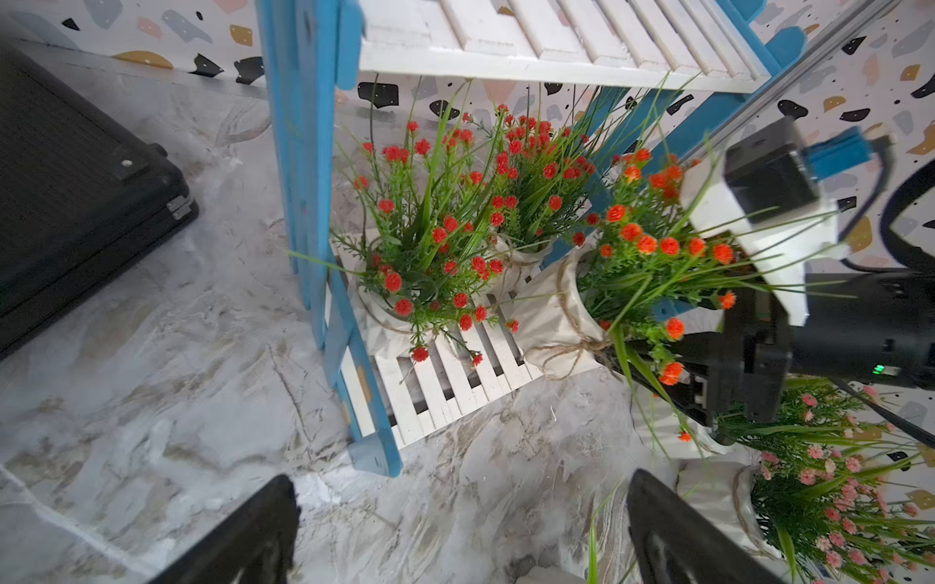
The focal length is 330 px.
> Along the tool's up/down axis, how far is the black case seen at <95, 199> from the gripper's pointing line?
Roughly 4.5 centimetres up.
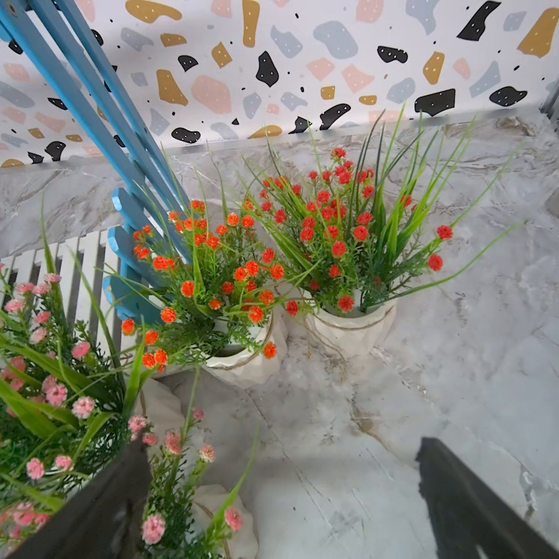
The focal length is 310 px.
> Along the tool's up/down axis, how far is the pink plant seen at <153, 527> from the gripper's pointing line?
Roughly 8.7 centimetres down.
